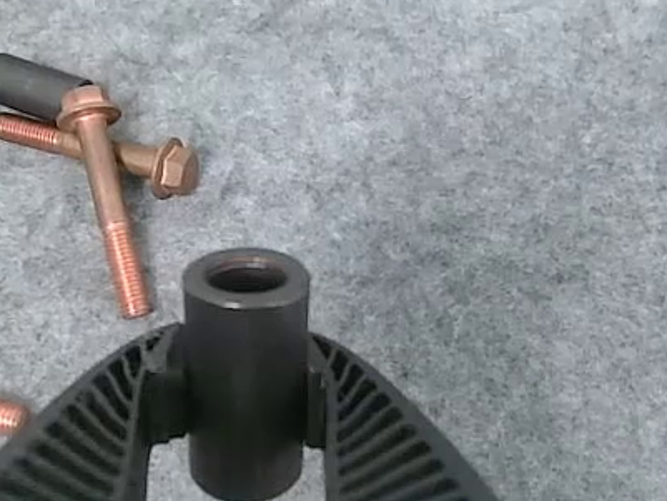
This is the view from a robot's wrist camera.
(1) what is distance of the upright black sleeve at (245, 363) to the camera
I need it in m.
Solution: About 0.117m
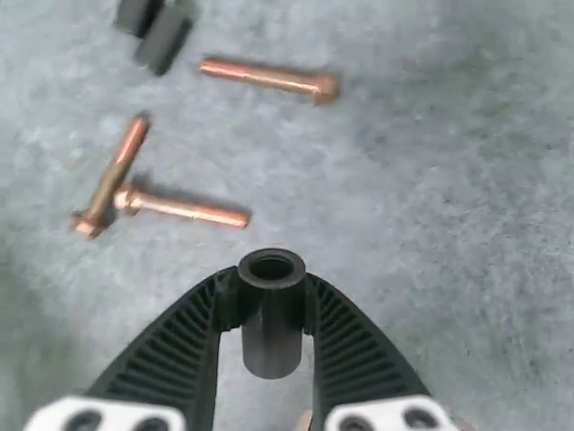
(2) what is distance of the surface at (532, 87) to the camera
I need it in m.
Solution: About 0.211m
